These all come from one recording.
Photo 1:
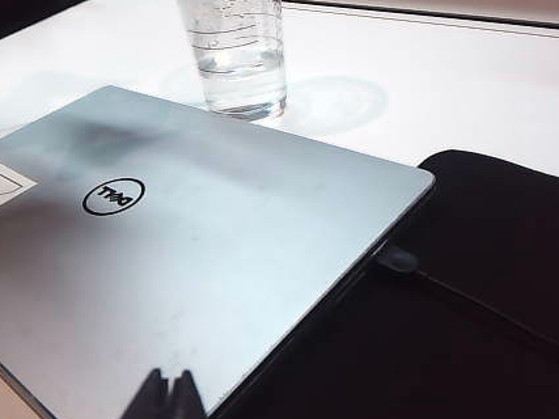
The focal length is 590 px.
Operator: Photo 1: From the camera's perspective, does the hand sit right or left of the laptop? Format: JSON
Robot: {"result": "right"}
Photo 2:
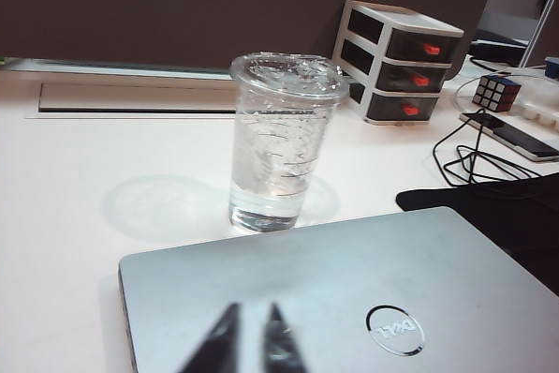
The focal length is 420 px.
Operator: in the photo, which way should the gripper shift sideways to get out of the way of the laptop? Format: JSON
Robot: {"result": "left"}
